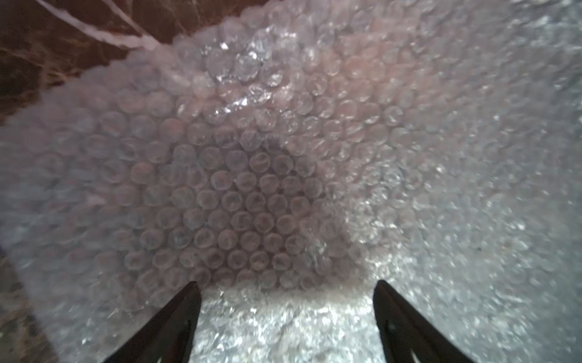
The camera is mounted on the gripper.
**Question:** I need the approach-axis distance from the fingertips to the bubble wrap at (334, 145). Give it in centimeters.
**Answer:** 4.1

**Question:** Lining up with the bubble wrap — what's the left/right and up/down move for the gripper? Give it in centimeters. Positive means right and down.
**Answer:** (2.5, -5.3)

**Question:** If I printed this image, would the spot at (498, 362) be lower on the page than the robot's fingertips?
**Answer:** yes

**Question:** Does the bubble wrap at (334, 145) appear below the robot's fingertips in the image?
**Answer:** no

